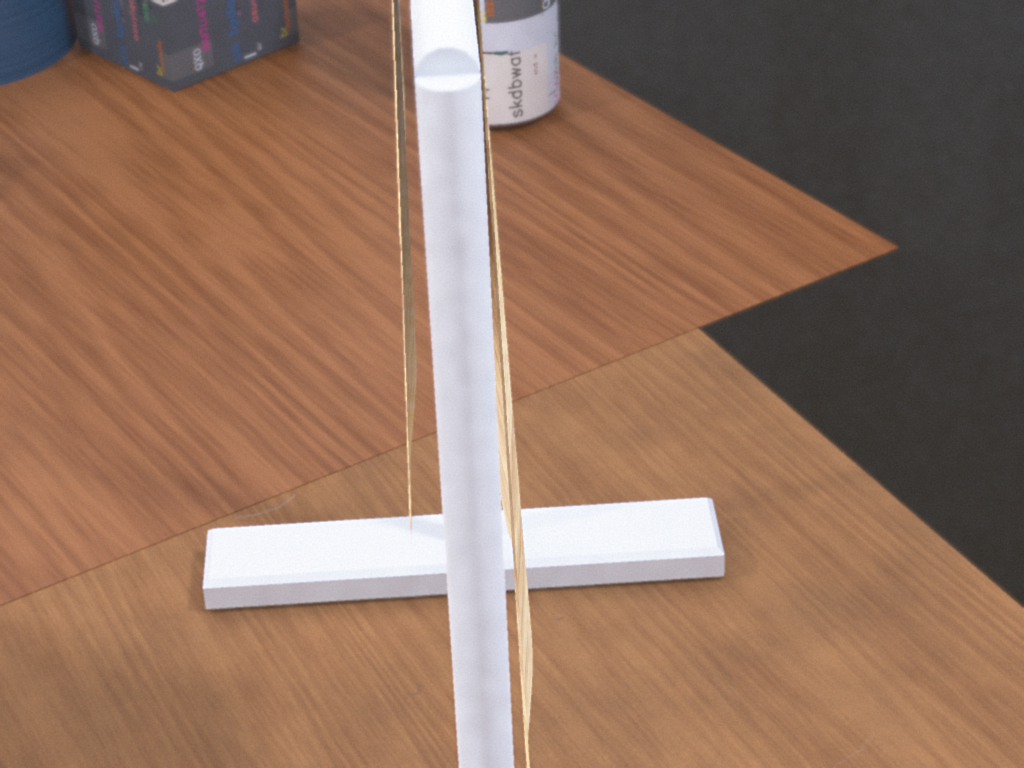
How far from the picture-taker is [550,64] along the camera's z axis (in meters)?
1.001

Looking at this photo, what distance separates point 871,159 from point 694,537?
2.240ft

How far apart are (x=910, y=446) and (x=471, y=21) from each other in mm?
1171

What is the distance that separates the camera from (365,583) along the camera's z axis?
731mm

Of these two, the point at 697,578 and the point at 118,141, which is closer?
the point at 697,578

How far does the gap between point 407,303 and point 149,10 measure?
637mm

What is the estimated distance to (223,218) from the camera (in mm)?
950

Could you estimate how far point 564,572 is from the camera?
733 mm

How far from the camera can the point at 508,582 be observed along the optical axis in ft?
2.409

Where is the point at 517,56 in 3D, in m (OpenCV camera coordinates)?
(0.002, -0.135, 0.986)

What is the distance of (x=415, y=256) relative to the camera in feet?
3.013

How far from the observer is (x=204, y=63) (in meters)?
1.055

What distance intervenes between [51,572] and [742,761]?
232 millimetres

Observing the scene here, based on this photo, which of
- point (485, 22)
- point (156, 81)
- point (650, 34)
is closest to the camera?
point (485, 22)

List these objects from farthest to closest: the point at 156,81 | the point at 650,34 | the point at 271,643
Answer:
the point at 650,34 > the point at 156,81 > the point at 271,643

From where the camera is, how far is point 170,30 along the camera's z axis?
1035mm

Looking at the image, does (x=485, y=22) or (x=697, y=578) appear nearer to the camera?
(x=697, y=578)

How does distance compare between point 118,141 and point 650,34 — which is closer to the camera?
point 118,141

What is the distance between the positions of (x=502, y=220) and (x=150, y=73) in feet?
0.685

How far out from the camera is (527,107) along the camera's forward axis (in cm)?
100.0

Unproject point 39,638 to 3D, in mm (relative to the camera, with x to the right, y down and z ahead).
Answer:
(-144, 78, 727)

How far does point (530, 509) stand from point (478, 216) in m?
0.472

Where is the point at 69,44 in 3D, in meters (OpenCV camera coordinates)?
(-0.202, -0.155, 1.091)
